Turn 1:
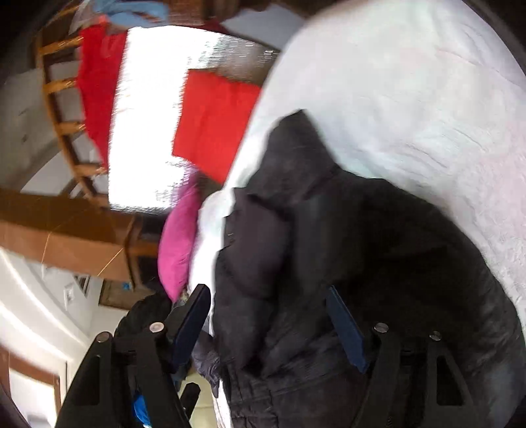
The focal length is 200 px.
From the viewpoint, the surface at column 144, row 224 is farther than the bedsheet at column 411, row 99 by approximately 94 centimetres.
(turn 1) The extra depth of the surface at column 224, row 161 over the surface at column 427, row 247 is 60 centimetres.
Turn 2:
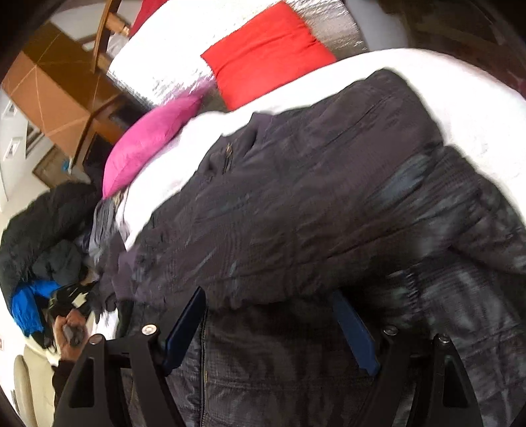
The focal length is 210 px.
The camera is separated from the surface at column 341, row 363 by 9 centimetres.
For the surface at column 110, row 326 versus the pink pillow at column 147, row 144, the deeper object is the pink pillow at column 147, row 144.
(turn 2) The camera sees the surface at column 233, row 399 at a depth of 11 centimetres.
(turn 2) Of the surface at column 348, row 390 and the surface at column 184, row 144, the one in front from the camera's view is the surface at column 348, row 390.
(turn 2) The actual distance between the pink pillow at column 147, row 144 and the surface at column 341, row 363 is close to 64 centimetres.
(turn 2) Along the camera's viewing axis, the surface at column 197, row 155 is 50 centimetres out.
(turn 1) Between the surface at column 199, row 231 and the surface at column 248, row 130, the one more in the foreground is the surface at column 248, row 130.
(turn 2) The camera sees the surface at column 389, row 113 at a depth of 13 centimetres.
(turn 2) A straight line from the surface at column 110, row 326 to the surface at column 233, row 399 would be 50 centimetres long.
